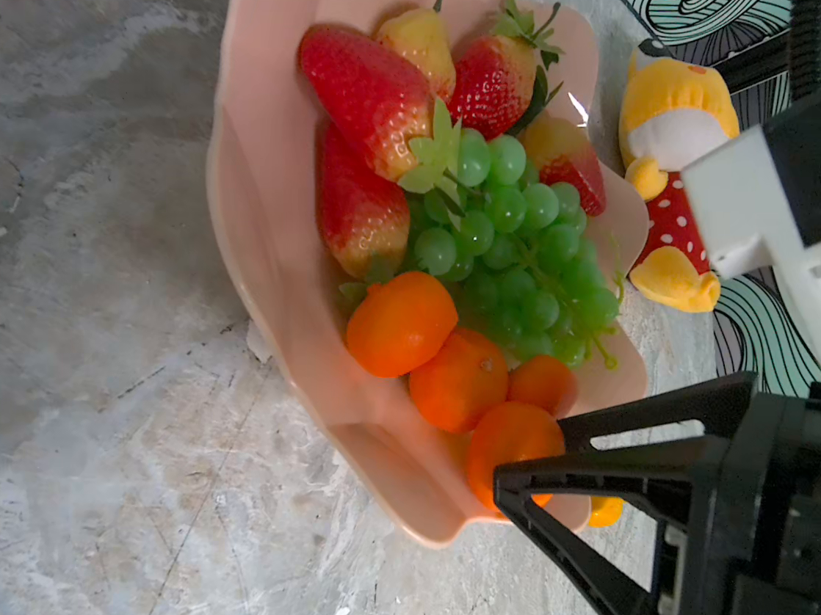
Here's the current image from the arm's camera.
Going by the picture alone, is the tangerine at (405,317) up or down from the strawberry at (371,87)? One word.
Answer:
down
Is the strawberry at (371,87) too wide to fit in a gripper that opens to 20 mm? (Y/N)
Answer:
Y
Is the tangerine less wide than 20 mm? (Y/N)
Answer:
N
